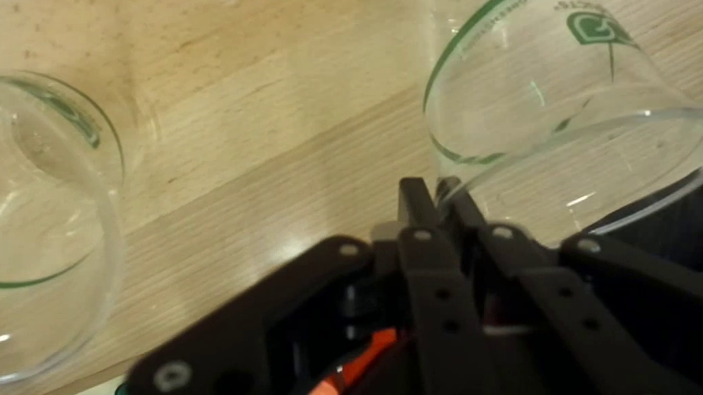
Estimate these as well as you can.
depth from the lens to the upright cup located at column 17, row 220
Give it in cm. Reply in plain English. Maybe 24.0 centimetres.
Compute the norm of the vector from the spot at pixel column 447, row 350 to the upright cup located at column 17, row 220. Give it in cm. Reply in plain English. About 23.7 centimetres apart.
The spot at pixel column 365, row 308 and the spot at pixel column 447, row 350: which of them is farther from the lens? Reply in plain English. The spot at pixel column 365, row 308 sits farther back.
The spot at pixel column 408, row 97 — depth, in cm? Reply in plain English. It's about 23.9 centimetres away.
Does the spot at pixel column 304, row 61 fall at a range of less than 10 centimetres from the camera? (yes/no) no
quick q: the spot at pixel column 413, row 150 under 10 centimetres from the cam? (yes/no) no
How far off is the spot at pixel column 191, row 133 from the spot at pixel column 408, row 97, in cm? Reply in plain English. About 10.3 centimetres.
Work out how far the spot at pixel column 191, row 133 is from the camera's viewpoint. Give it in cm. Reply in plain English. Its depth is about 23.4 centimetres.
